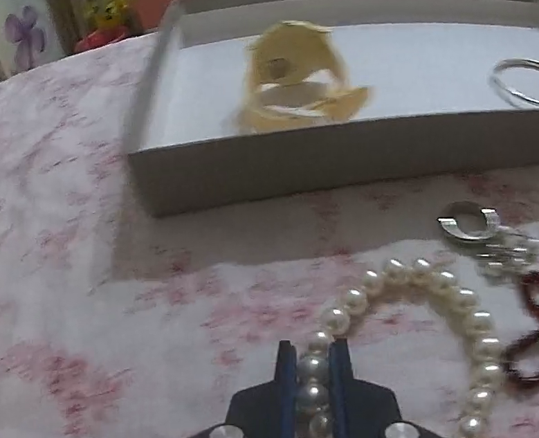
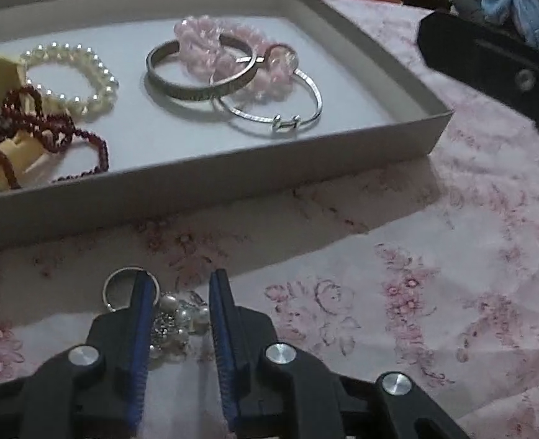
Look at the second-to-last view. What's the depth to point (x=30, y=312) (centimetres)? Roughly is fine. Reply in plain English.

About 15 cm.

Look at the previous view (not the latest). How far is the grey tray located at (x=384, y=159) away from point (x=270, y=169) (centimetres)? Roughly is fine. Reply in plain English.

5 cm or so.

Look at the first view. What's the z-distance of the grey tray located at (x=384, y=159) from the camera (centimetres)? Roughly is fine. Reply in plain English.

It's roughly 17 cm from the lens.

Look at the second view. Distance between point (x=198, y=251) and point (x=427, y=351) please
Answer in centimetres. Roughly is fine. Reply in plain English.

roughly 11 cm

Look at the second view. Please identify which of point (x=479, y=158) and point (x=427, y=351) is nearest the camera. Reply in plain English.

Point (x=427, y=351) is nearer the lens.

